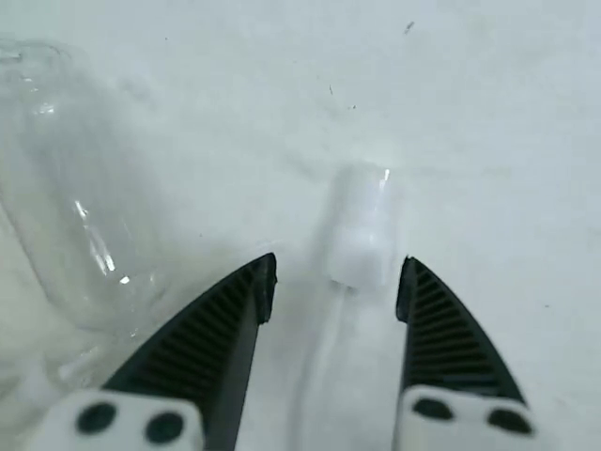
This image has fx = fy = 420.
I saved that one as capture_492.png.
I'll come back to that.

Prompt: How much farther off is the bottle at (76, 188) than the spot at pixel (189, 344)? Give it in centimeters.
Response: 7.7cm

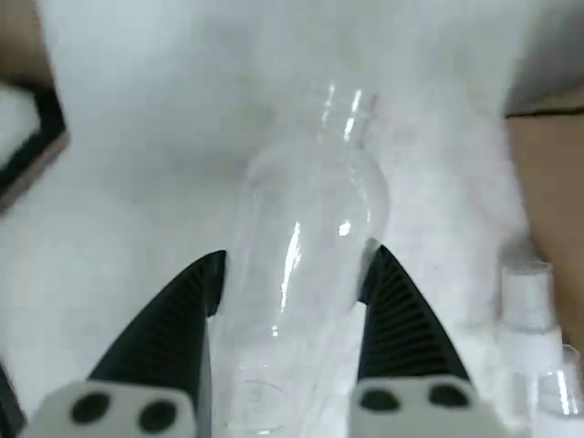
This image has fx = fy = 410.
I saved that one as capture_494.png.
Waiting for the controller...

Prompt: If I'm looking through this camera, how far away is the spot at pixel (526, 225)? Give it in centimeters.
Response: 17.4cm

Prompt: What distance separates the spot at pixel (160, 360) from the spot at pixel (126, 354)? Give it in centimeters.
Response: 0.7cm

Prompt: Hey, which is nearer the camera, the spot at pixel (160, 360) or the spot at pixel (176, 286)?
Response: the spot at pixel (160, 360)

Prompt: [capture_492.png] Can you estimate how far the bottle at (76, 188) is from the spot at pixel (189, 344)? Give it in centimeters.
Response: 11.1cm

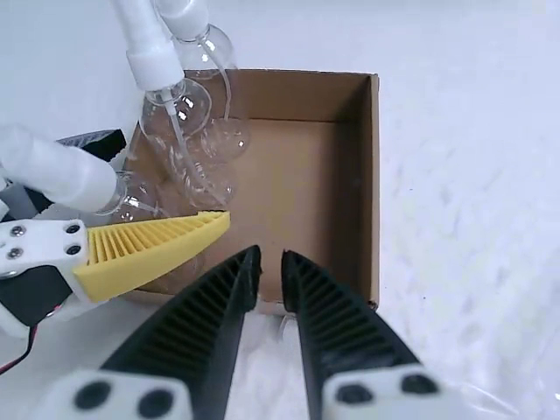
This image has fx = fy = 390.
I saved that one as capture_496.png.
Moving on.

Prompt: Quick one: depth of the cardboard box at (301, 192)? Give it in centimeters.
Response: 29.6cm

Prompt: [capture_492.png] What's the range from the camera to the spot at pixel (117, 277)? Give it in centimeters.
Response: 18.0cm

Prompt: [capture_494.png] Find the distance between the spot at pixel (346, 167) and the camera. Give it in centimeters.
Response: 15.6cm

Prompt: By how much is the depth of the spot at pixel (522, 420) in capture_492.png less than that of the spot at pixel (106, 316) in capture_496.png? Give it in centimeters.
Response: 18.2cm

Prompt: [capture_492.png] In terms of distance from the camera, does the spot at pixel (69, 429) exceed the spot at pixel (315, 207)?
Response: no

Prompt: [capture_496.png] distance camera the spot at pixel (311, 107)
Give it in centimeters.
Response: 31.2cm

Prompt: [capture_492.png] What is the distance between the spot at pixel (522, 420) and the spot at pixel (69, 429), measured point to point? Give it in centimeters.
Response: 7.7cm

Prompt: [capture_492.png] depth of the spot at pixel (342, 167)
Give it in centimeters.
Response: 16.9cm

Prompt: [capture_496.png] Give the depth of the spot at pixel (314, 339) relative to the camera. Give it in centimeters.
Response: 9.3cm

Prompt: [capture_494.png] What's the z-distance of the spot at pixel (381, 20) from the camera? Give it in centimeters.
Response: 15.1cm

